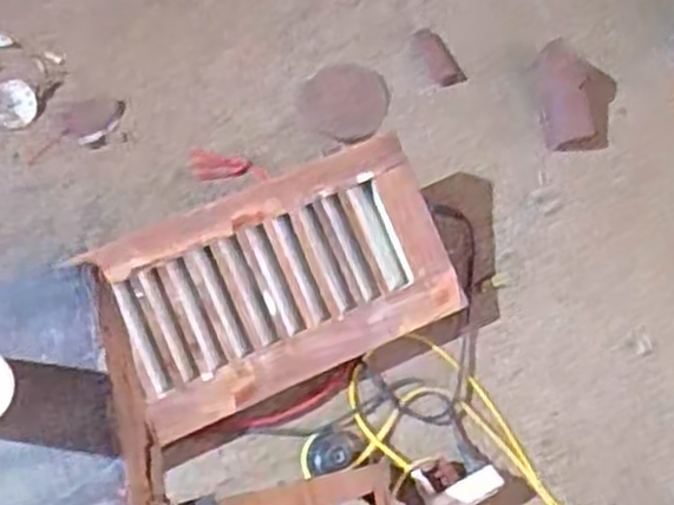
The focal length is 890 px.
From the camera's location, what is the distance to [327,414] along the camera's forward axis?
1.259 m

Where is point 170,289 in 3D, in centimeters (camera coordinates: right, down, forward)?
(-22.8, 5.1, 121.9)

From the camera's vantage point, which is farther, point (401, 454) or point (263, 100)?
point (263, 100)

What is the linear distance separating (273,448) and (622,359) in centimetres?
53.4

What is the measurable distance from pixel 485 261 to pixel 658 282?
26.9 cm

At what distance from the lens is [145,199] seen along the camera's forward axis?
4.544ft

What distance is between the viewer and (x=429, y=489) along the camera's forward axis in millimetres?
1213

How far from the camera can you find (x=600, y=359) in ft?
4.384

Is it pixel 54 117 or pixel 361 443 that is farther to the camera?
pixel 54 117

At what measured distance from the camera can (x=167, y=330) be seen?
3.959ft

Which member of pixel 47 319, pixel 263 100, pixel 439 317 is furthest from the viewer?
pixel 263 100

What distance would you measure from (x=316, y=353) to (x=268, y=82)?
488mm

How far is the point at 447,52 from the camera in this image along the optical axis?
5.048 ft

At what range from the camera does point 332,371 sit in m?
1.267

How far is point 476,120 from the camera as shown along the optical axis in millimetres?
1491

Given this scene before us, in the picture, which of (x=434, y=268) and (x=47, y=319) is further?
(x=434, y=268)

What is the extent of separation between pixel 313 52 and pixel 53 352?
3.330 ft

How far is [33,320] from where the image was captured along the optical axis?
0.605 meters

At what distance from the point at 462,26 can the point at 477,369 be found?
0.628 m

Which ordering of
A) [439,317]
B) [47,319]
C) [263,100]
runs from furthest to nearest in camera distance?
[263,100]
[439,317]
[47,319]

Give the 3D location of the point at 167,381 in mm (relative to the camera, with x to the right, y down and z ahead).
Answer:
(-228, 173, 1193)

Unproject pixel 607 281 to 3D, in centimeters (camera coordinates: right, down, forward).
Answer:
(41.7, 4.5, 139.0)

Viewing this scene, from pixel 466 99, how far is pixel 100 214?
63.2 cm
